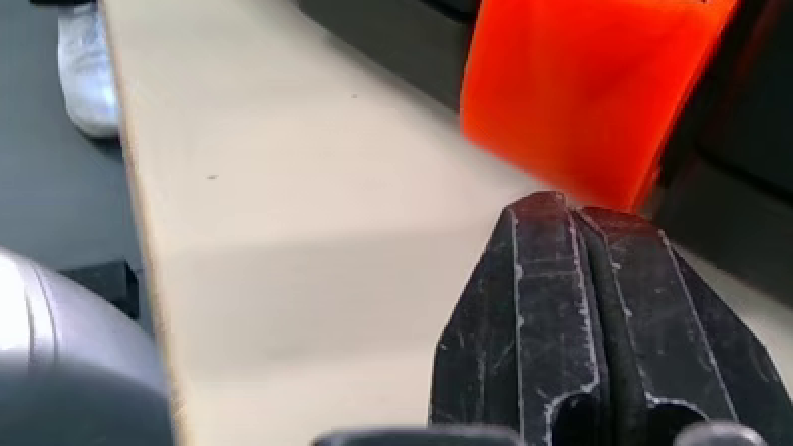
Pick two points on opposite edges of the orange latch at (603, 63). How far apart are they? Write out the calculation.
True size ≈ 2.8 cm
Edges: (481, 6), (684, 102)
Size in the image = √((684 − 481)² + (102 − 6)²) = 225 px
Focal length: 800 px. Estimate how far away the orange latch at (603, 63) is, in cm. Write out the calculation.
Distance from the camera = focal length × true size ÷ size in the image = 800 × 2.8 ÷ 225 = 10.0 cm
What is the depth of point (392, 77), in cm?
14.9
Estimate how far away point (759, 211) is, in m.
0.110
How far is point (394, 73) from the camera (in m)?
0.144
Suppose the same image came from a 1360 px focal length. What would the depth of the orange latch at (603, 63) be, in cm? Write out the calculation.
Distance from the camera = focal length × true size ÷ size in the image = 1360 × 2.8 ÷ 225 = 16.9 cm
